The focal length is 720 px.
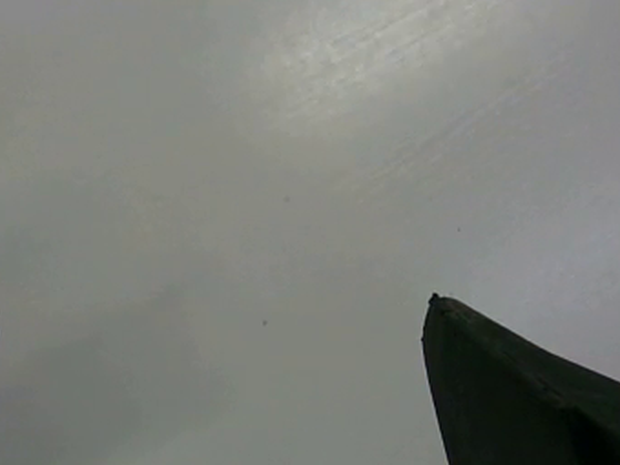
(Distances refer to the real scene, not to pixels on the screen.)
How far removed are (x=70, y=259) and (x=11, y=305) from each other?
0.129 ft

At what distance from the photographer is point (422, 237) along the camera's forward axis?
398 mm

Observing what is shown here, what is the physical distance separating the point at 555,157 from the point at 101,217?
0.25 m

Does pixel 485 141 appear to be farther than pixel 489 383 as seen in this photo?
Yes

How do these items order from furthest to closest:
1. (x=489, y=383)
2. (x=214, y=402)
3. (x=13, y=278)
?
(x=214, y=402), (x=13, y=278), (x=489, y=383)

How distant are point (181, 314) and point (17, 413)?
103mm

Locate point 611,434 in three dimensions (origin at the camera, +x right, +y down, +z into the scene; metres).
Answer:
(0.032, 0.022, 0.079)

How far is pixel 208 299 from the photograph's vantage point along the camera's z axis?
382 millimetres

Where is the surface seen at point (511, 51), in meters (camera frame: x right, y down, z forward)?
(0.108, -0.098, 0.396)

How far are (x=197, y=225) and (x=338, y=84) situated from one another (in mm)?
105

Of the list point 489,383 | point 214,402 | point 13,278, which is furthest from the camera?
point 214,402

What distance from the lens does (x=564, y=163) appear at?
0.41 meters

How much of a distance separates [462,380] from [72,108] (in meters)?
0.29

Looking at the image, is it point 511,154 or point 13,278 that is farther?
point 511,154

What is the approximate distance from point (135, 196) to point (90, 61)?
7.3 centimetres

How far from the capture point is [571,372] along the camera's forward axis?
0.335 ft

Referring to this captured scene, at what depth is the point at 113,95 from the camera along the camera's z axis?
0.36m

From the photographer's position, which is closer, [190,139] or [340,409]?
[190,139]

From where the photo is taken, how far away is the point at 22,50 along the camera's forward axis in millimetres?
352

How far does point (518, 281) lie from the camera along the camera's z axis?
16.18 inches

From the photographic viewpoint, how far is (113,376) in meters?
0.38

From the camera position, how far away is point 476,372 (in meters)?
0.12

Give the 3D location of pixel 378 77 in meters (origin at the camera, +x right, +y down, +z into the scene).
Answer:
(0.036, -0.083, 0.385)
